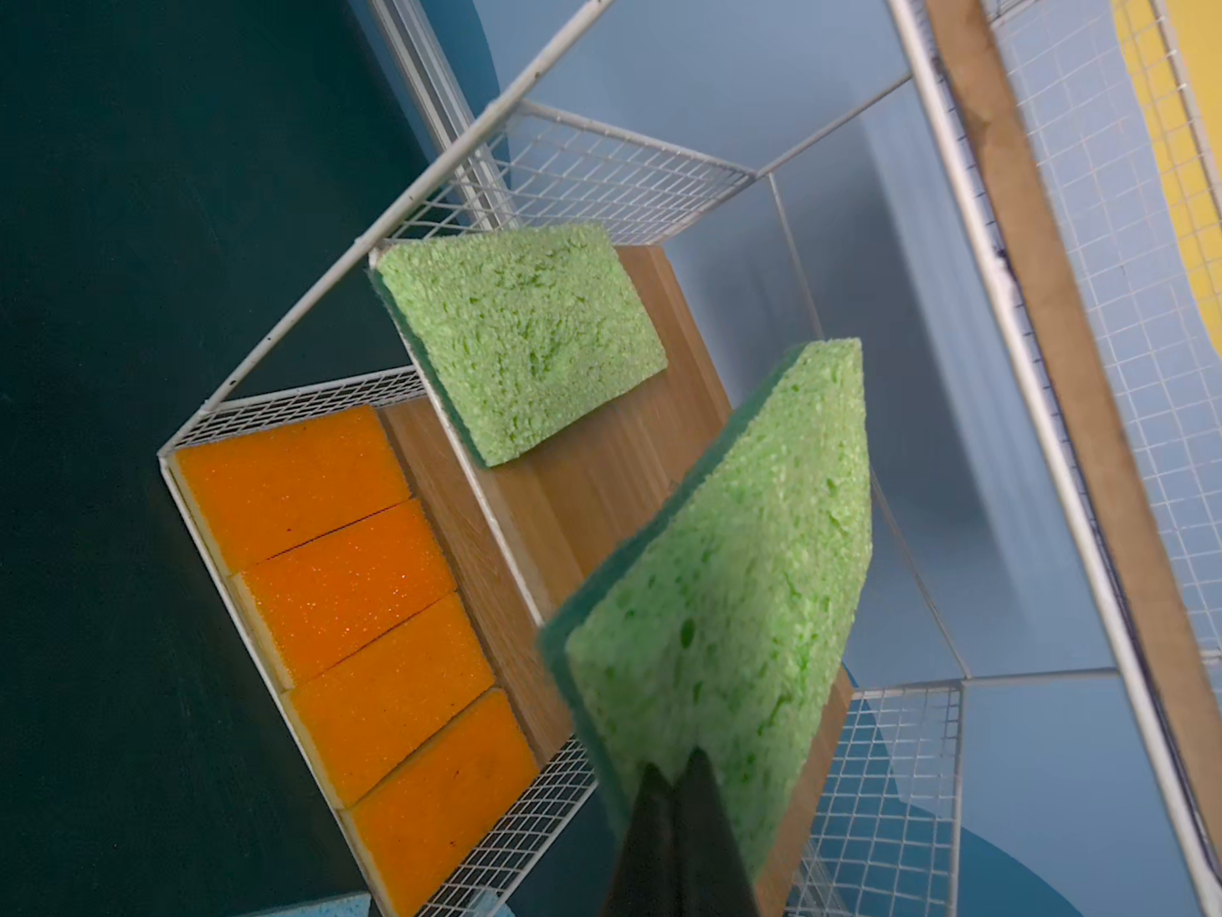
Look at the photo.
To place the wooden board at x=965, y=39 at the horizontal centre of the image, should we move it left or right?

left

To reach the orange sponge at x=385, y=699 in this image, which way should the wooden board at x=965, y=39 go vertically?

down

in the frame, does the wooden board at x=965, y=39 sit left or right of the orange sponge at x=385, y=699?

right

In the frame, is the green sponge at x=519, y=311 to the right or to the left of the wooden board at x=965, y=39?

left

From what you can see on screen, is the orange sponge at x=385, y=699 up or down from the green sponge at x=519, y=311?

down

